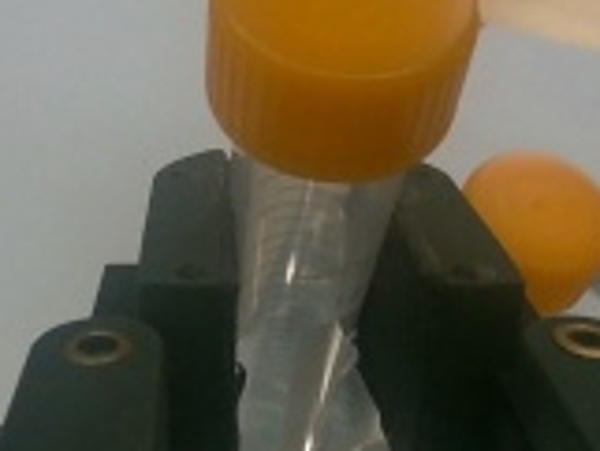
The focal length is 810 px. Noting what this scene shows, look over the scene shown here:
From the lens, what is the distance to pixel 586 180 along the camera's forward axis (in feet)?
0.36

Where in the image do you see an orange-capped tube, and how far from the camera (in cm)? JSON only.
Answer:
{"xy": [326, 158], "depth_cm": 6.0}

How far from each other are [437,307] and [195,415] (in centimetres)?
2.6

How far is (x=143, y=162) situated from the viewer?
279 millimetres

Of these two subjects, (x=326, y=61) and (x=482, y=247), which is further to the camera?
(x=482, y=247)

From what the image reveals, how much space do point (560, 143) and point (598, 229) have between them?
0.20m

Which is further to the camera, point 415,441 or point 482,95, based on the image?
point 482,95

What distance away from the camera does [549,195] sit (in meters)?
0.10

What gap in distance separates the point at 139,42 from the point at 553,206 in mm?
244

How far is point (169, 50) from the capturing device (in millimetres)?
315

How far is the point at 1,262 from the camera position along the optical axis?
9.77 inches

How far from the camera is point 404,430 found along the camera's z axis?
8.4cm

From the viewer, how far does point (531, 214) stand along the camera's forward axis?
0.10 m

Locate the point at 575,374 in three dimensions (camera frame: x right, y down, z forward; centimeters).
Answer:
(2.4, 1.3, 7.1)

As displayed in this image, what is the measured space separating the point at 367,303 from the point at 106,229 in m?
0.18

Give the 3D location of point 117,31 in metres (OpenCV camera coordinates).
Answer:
(-0.073, -0.077, 0.320)

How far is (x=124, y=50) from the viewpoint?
313mm

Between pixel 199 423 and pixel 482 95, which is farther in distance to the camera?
pixel 482 95
